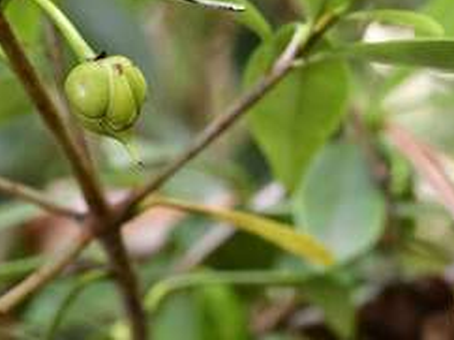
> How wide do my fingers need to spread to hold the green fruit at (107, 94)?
0.015 m
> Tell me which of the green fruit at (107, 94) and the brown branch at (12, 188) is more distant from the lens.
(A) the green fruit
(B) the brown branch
B
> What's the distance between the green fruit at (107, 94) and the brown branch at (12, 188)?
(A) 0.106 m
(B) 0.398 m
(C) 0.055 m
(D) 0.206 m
A
